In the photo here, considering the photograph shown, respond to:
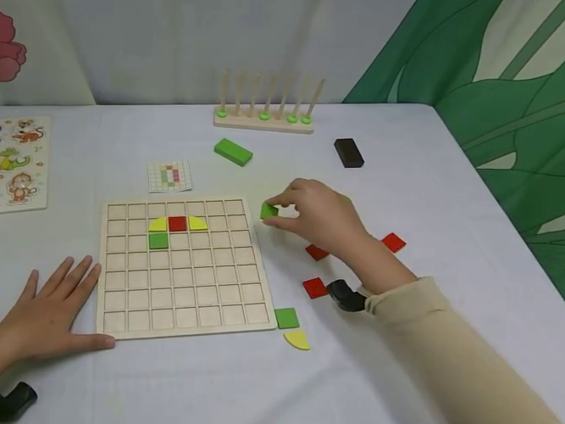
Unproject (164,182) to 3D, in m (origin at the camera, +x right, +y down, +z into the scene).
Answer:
(-0.185, -0.051, 0.610)

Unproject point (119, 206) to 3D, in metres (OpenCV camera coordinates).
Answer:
(-0.242, -0.008, 0.562)

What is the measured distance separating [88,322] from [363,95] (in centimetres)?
66.7

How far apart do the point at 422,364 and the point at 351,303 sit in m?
0.09

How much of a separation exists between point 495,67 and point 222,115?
19.63 inches

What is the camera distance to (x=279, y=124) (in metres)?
0.74

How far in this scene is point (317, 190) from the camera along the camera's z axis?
48.0cm

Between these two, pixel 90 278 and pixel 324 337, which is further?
pixel 324 337

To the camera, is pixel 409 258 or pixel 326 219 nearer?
pixel 326 219

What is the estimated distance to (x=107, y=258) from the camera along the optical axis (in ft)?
1.67

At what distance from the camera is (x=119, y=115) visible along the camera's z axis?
68.3cm

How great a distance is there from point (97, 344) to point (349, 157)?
51.1 cm

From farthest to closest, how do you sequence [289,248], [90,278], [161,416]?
[289,248] → [90,278] → [161,416]

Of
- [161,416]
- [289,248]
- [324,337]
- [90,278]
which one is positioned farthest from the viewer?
[289,248]

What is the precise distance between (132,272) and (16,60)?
1.388ft

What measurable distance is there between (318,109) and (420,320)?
51.0 cm

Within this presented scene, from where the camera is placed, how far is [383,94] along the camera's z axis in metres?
0.82

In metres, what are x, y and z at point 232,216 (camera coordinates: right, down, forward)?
(-0.075, 0.007, 0.598)

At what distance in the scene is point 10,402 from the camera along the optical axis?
1.227 ft

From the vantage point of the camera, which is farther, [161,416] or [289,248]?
[289,248]

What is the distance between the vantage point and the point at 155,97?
719mm

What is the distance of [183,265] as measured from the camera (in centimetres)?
53.2

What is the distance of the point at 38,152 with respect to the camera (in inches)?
22.89
